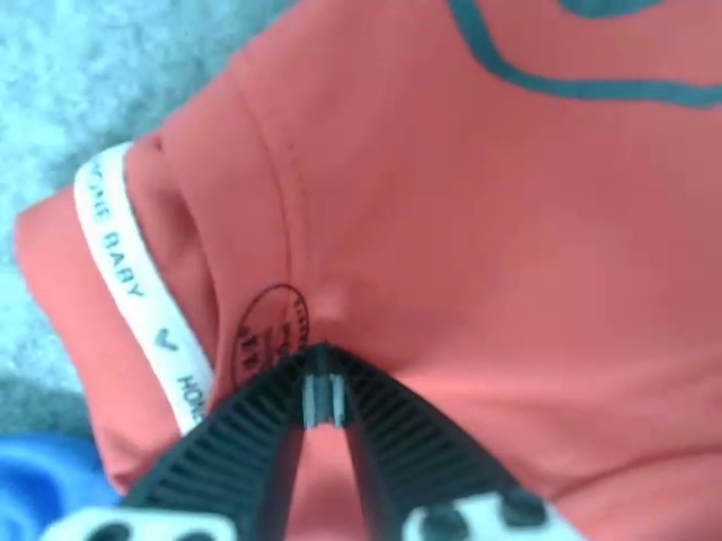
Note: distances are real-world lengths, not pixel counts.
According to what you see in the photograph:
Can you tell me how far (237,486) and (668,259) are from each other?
0.327 feet

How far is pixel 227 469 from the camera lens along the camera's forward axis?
0.09 meters

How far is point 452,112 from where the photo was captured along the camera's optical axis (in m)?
0.10

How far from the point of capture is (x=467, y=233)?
111 millimetres

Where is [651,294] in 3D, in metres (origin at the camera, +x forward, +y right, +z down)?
(0.115, 0.066, 0.005)

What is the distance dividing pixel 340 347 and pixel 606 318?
0.203 ft

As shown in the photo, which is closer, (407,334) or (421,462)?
(421,462)

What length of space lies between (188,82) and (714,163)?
0.353ft

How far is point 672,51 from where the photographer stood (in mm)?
97

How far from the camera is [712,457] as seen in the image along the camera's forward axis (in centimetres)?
13.1

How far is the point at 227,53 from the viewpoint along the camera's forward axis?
0.329 ft

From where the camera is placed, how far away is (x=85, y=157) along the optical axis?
107mm

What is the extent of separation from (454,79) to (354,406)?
6.9 centimetres

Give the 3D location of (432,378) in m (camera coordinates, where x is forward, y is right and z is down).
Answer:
(0.122, 0.018, 0.026)

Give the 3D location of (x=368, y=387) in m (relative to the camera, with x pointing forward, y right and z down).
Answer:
(0.111, 0.002, 0.025)

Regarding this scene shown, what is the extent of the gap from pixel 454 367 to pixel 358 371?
0.077 feet

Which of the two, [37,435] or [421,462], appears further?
[37,435]

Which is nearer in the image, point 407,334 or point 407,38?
point 407,38

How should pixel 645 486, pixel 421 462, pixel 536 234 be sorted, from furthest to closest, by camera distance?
pixel 645 486
pixel 536 234
pixel 421 462

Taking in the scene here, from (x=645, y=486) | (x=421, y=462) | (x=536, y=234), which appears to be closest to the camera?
(x=421, y=462)

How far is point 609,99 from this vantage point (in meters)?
0.10

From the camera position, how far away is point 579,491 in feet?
0.44
